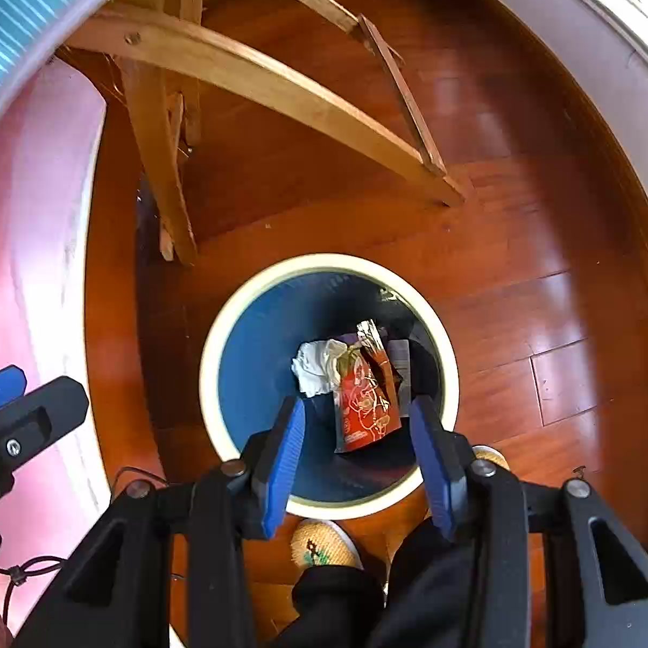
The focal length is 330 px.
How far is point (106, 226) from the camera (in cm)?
37.9
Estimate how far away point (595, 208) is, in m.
0.48
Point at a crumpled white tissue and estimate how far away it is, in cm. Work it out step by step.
Location: (315, 368)
Opposite edges: (308, 397), (324, 340)
Apparent size = sqrt((324 - 308)^2 + (397 - 340)^2) = 59 px
True size: about 8.9 cm
Distance = focal length * true size / apparent size = 330 * 8.9 / 59 = 49.8 cm
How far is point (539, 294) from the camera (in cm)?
48.7
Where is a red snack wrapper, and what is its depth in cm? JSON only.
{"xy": [364, 406], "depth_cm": 41.6}
